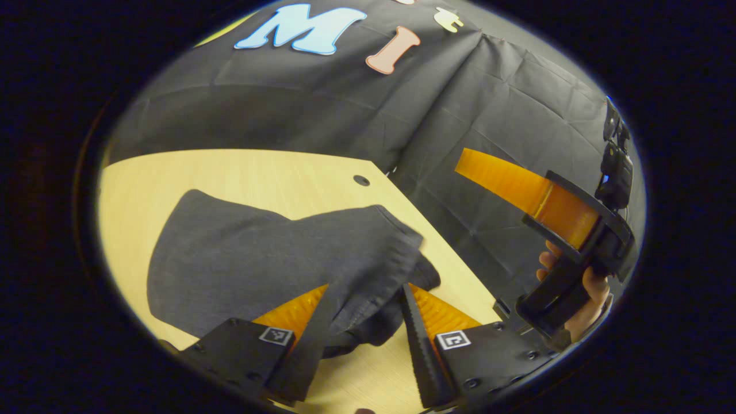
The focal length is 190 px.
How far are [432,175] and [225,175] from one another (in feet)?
2.424

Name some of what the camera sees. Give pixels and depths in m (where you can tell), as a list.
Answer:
- pale wooden table [230,172]: 0.339 m
- dark jeans [259,265]

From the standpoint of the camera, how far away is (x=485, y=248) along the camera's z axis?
23.75 inches

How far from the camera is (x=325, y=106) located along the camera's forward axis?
56.7cm

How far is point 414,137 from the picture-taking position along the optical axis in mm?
786

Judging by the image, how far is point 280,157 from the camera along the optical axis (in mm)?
469

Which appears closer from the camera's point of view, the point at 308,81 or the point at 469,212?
the point at 308,81

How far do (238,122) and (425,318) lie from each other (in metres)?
0.711

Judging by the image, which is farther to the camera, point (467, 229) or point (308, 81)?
point (467, 229)

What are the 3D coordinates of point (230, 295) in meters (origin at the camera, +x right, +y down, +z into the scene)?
(-0.150, 0.104, 0.138)

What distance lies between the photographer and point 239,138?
0.483m

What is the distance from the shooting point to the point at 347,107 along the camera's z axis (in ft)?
2.015

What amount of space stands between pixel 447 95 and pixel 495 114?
25.3 centimetres

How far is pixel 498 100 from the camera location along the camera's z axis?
1.755 feet

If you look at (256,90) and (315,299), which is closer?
(315,299)

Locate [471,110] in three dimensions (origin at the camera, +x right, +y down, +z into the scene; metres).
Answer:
(0.462, -0.512, 0.613)

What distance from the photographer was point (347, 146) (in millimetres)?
776

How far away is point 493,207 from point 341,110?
71.9 centimetres
